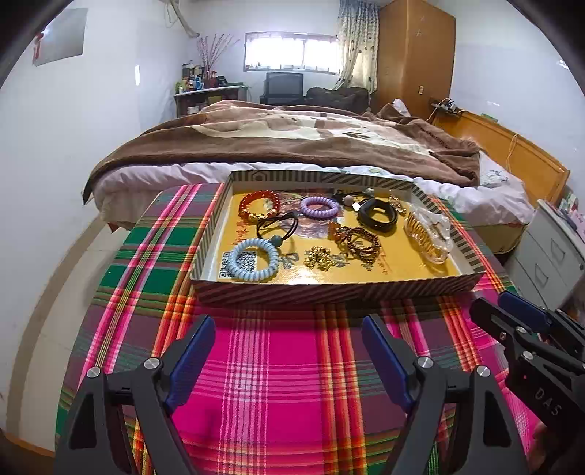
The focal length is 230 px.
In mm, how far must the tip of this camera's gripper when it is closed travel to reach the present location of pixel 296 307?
70

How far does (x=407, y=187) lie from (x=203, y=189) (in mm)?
367

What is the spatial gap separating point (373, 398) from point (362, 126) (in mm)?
1472

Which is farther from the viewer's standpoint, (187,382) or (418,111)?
(418,111)

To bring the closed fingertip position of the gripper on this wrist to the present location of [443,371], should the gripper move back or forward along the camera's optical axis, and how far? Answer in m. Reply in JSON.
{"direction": "back", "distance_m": 0.067}

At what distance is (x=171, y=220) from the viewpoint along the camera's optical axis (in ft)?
0.953

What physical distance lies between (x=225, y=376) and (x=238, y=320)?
0.052 metres

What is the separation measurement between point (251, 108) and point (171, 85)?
4.785ft

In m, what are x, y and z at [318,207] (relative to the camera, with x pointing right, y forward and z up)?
(0.041, 0.318, 0.070)

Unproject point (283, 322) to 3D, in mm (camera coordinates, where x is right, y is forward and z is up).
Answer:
(-6, 189, -57)

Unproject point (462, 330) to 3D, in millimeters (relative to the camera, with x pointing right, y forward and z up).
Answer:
(183, 178, -80)

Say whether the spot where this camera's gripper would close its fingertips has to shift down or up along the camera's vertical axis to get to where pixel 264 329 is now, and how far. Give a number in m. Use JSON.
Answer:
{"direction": "down", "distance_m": 0.027}

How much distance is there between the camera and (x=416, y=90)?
1.377 meters

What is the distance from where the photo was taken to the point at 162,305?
189 millimetres

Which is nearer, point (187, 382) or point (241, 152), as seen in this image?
point (187, 382)

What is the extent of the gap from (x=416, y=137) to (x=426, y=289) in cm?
150.8

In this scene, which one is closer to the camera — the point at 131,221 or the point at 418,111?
the point at 131,221

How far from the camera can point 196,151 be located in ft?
1.887

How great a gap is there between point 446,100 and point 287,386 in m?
2.358

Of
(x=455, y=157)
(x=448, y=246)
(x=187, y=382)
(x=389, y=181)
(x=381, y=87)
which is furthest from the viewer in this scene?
(x=381, y=87)

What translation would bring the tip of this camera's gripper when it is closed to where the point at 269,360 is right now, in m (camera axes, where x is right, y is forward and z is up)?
(-0.016, 0.032, -0.047)

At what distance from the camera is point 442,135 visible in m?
1.079

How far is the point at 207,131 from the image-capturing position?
0.694 metres

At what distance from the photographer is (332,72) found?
1952mm

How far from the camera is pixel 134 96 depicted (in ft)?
3.610

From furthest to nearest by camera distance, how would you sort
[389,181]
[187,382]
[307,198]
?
[389,181] > [307,198] > [187,382]

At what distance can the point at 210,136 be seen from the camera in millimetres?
695
